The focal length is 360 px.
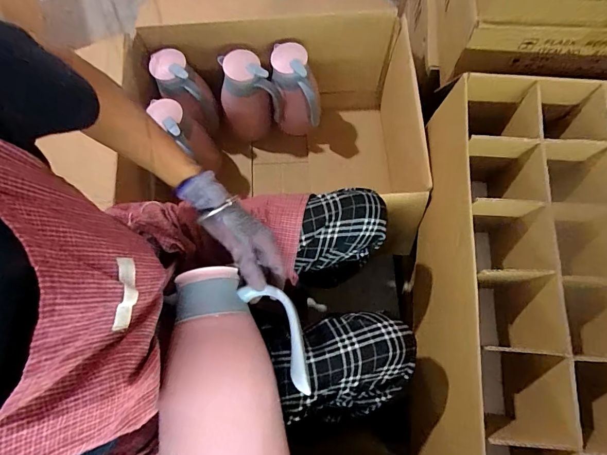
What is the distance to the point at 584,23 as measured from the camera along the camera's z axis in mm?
634

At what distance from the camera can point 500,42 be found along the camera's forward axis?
68.5 cm

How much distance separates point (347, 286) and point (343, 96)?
1.839ft

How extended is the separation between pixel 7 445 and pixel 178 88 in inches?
31.71

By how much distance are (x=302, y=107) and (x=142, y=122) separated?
59.1cm

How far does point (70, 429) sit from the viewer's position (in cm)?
24.6

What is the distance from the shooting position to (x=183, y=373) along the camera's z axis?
41.0 cm

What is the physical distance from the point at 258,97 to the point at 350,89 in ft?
1.031

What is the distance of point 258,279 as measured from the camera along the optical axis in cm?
43.2

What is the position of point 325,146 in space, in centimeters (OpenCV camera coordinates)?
(6.2, -23.1, 102.8)

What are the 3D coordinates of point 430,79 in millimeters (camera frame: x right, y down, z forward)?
(307, -360, 877)

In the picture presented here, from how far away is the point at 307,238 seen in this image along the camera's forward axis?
20.61 inches

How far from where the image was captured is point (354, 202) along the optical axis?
0.519 metres

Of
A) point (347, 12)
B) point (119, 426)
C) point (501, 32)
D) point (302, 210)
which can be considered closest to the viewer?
point (119, 426)

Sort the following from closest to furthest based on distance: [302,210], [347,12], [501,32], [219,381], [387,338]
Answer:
[219,381]
[387,338]
[302,210]
[501,32]
[347,12]

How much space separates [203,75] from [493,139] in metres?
0.719

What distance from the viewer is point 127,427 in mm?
297

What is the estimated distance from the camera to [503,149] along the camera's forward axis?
62.0 cm

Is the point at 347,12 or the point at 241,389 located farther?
the point at 347,12

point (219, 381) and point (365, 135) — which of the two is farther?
point (365, 135)

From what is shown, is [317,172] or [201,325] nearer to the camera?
[201,325]

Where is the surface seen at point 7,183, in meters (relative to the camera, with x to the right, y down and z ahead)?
(-0.197, -0.029, 0.241)
